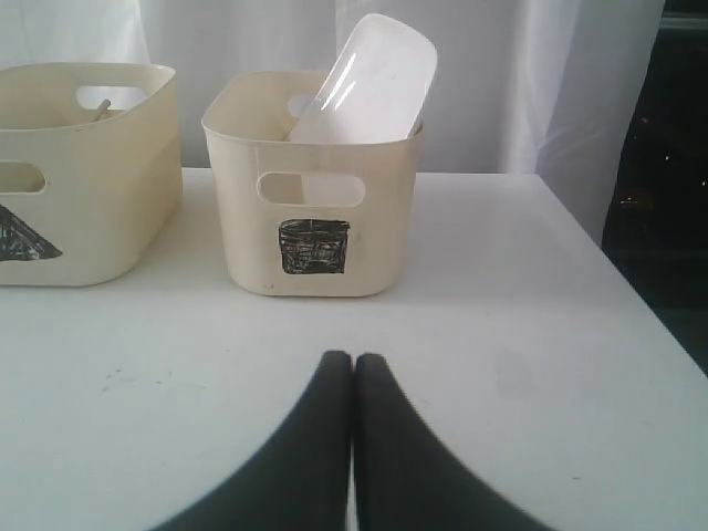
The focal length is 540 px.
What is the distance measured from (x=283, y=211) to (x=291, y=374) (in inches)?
4.65

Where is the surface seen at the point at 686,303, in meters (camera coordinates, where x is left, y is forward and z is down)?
(-0.960, 1.586, 0.169)

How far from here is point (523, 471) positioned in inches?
12.34

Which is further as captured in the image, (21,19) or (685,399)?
(21,19)

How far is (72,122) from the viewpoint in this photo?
639 mm

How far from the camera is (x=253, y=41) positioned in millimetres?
709

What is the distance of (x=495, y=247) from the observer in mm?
552

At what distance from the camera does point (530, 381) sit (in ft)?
1.25

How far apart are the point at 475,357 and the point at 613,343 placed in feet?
0.36

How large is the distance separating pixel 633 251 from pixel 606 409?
1.63 meters

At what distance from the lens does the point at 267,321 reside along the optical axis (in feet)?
1.42

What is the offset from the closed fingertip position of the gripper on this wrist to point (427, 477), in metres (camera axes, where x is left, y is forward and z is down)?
(-0.010, -0.049, -0.002)

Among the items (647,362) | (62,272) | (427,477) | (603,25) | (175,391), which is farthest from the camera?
(603,25)

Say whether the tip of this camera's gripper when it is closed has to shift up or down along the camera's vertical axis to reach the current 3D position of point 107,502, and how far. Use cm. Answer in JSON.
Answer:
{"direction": "down", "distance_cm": 10.4}

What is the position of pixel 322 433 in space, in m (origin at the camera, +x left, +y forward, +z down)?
(0.005, 0.082, 0.028)

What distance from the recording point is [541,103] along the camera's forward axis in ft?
2.37

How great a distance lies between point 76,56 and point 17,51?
0.08m

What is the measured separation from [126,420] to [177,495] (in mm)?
69

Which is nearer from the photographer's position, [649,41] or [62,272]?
[62,272]

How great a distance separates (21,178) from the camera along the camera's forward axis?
0.44 m

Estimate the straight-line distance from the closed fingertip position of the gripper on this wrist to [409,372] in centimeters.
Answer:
27.3

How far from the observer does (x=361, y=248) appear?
430mm

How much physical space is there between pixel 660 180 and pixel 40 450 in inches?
69.94

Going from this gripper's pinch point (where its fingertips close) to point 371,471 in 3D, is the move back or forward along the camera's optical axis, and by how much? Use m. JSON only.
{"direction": "back", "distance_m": 0.046}

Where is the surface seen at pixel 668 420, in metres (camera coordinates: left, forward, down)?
(-0.201, 0.350, 0.112)

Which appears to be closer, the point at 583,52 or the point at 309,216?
the point at 309,216

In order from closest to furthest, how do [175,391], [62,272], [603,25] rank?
[175,391] < [62,272] < [603,25]
